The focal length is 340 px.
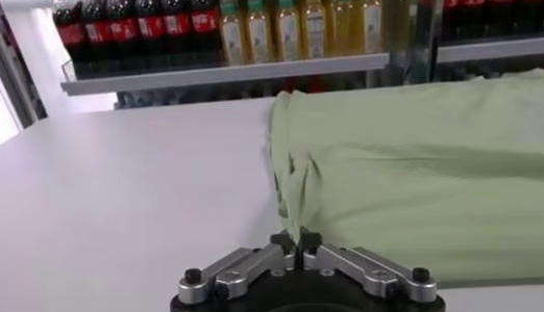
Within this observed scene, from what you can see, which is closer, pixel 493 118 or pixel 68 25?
pixel 493 118

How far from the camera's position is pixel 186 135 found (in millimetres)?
393

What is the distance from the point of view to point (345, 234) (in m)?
0.248

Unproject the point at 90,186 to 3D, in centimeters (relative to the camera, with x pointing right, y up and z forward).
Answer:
(-16.8, -2.8, 31.7)

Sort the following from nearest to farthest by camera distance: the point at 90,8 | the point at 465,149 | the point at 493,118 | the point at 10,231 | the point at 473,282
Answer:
the point at 473,282
the point at 10,231
the point at 465,149
the point at 493,118
the point at 90,8

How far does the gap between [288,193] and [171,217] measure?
93 mm

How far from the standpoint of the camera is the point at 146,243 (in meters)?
0.244

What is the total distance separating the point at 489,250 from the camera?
0.675 ft

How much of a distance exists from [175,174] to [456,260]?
24.1 cm

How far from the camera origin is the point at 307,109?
0.415 metres

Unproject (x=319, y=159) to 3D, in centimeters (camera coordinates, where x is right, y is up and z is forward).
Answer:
(4.3, -0.3, 31.3)

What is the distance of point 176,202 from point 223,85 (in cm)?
94.4

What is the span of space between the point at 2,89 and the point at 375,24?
177.6 centimetres

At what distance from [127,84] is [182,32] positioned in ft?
0.694

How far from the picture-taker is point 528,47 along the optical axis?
871 mm

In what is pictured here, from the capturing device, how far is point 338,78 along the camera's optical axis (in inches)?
44.47

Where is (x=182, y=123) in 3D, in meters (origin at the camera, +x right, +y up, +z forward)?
(-0.109, 0.040, 0.422)

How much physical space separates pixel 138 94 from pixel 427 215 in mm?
1189

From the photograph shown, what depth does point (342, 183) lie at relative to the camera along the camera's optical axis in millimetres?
280

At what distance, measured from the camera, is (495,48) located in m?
0.872

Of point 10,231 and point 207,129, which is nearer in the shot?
point 10,231

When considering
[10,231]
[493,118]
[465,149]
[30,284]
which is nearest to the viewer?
[30,284]

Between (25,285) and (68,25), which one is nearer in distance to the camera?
(25,285)
